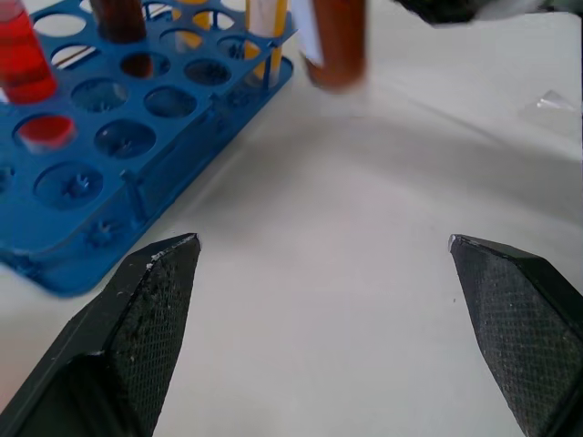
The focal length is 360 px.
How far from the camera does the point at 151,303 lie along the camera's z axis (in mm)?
69

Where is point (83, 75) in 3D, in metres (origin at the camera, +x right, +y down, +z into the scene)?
(-0.117, -0.081, 0.199)

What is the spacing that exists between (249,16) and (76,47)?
4.37 inches

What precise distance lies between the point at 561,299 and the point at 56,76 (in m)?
0.239

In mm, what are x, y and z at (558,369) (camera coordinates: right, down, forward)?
(46, 26, 62)

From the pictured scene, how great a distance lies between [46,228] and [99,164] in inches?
1.51

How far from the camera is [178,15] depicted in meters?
0.253

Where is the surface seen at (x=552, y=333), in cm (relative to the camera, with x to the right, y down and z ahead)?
(4.6, 2.0, 6.3)

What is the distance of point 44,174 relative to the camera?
0.162m

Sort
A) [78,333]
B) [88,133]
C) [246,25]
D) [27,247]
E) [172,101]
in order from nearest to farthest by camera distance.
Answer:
[78,333], [27,247], [88,133], [172,101], [246,25]

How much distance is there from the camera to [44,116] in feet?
0.599

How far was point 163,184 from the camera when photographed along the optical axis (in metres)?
0.197

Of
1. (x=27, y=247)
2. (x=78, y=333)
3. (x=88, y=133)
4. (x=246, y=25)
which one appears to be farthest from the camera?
(x=246, y=25)

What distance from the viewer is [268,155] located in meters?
0.250

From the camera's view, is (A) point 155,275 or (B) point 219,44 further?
(B) point 219,44

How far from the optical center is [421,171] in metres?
0.265

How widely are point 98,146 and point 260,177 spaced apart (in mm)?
97

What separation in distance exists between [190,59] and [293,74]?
4.29 inches

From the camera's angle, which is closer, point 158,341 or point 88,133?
point 158,341

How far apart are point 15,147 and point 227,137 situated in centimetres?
12.1

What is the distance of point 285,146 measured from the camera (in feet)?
0.846

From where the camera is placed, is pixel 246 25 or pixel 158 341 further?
pixel 246 25

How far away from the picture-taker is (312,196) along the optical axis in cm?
23.4
